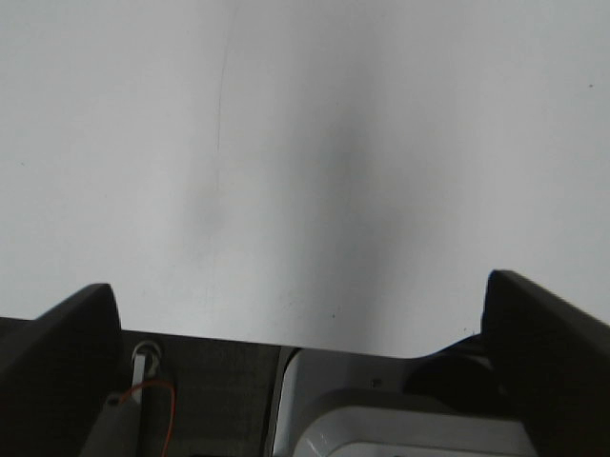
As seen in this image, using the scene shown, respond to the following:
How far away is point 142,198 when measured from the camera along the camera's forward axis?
0.266 m

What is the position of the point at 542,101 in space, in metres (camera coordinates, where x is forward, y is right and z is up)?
(0.281, 0.142, 0.063)

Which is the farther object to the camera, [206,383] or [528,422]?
[206,383]

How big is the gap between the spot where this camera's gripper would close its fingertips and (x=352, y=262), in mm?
161

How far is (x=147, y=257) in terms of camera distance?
0.268 metres

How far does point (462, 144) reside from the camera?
27.9 centimetres

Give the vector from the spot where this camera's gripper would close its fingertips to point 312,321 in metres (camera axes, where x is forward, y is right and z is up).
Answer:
(0.159, 0.005, -0.036)

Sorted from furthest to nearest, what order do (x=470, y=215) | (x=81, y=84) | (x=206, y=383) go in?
1. (x=206, y=383)
2. (x=470, y=215)
3. (x=81, y=84)

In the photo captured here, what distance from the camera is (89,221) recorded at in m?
0.264

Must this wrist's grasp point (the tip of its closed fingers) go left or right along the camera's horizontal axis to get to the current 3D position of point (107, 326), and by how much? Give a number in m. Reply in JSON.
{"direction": "left", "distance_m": 0.047}

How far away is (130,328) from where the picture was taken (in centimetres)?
27.1

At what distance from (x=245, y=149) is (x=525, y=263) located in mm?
182

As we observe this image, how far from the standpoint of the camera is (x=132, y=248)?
0.878ft

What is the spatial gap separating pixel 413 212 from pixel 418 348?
0.273 feet

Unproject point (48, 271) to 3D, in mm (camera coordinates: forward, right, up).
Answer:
(264, -142, -36)

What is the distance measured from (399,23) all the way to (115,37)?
158 mm

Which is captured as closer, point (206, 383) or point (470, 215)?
point (470, 215)

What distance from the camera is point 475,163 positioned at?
281mm

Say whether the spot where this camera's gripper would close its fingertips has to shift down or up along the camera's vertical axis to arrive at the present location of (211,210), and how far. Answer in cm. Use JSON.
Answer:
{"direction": "up", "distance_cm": 3.0}

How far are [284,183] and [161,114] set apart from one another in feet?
0.257

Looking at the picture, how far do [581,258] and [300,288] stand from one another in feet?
0.569

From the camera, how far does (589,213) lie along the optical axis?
0.948 ft

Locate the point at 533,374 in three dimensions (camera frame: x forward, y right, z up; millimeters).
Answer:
(101, 49, -35)

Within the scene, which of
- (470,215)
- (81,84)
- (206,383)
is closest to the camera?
(81,84)

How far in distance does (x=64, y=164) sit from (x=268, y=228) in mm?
118

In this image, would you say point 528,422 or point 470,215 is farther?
point 470,215

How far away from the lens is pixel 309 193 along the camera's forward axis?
0.274 meters
